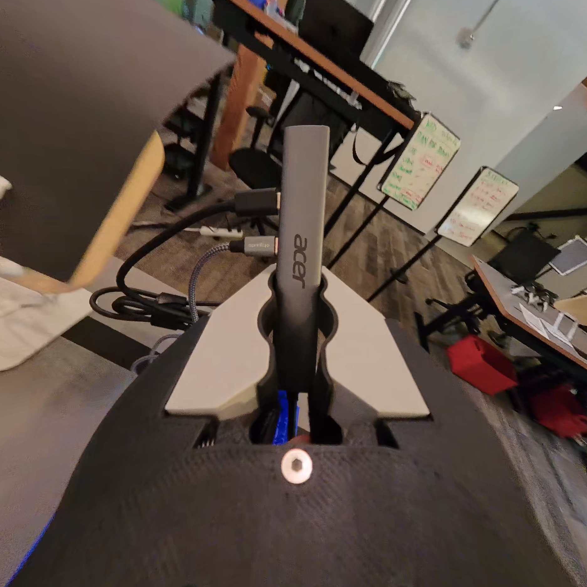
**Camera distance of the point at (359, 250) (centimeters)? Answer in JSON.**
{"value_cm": 289.2}

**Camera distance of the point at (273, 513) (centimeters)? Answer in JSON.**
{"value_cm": 4.4}

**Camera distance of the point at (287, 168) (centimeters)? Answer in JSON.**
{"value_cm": 11.1}

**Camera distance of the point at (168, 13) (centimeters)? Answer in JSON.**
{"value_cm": 37.9}

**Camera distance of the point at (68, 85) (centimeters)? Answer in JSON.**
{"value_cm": 29.1}

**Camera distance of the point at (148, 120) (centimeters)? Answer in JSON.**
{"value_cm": 30.7}

